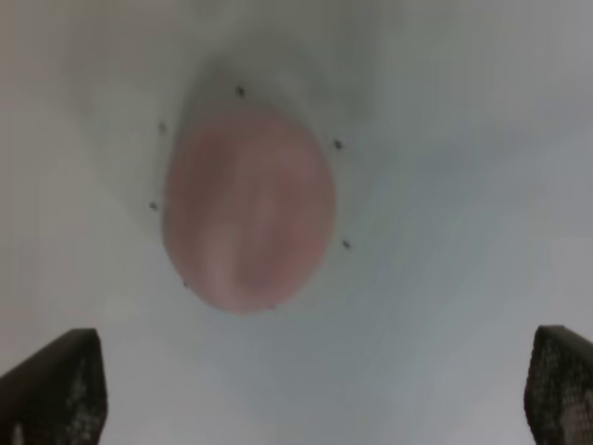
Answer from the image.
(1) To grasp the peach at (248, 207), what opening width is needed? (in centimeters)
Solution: 6.8
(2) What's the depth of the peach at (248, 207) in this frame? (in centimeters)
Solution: 21.4
